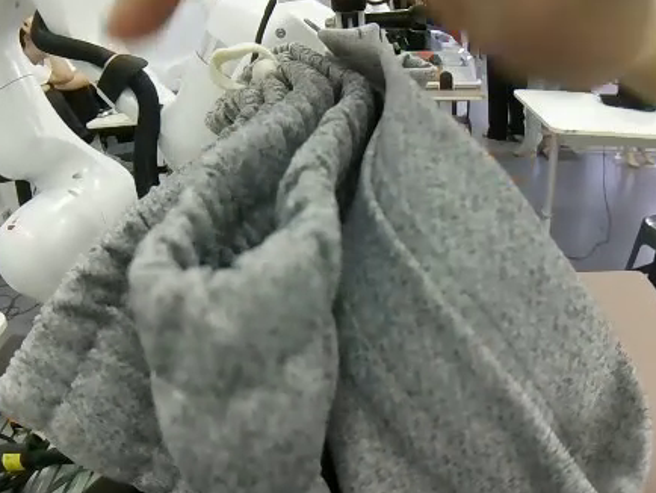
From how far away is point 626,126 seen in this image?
1650mm

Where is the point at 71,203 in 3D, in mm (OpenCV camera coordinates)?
(-309, -51, 610)

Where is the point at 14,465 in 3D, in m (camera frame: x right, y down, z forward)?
(-0.436, 0.306, 0.634)

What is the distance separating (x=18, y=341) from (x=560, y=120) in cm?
167.8

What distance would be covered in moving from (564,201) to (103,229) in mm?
3127

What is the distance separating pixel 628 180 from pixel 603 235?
97.8 cm

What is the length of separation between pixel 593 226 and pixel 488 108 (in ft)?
5.978

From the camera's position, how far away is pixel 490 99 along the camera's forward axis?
14.006 feet

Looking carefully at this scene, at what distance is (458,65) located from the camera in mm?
2289

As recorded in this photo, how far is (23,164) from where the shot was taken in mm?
640

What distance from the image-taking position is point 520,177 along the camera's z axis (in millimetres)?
3575

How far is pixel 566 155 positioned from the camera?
398.3 cm

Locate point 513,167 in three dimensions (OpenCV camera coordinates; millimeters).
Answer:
(1336, -570, 3772)

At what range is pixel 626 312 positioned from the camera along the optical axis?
73.2cm

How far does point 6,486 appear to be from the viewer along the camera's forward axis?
2.075 ft

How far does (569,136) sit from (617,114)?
1.183 feet

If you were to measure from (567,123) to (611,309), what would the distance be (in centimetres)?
111.1

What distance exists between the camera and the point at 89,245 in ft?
2.025
